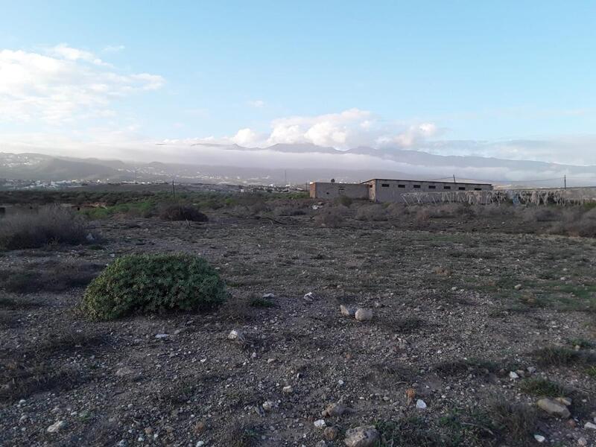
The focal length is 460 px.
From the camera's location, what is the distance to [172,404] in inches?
155

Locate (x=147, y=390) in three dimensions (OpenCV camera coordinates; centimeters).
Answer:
(-139, 154, 420)

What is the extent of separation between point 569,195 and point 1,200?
193 ft

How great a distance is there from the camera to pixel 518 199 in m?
48.9

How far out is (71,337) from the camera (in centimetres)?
531

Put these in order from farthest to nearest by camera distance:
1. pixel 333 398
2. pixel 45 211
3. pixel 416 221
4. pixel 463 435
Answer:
pixel 416 221, pixel 45 211, pixel 333 398, pixel 463 435

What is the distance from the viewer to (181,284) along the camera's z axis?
6.47 metres

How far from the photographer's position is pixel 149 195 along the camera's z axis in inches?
2420

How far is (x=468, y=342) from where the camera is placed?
563cm

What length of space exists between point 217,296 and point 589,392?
15.2 ft

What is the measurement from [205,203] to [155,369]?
40.0 meters

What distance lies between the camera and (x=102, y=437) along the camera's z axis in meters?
3.43

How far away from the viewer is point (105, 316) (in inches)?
241

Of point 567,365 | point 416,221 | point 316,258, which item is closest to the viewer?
point 567,365

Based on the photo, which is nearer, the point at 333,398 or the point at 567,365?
the point at 333,398

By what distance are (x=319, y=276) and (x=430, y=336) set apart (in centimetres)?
419

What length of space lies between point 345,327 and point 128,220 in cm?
2249

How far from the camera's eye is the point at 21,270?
9.42m

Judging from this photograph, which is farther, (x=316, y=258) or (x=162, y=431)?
(x=316, y=258)

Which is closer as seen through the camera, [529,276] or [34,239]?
[529,276]

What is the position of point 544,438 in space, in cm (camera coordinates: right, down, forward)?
(190, 165, 350)

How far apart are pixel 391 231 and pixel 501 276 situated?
1218 centimetres

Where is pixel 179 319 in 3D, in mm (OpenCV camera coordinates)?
(-1624, 1319, 6234)
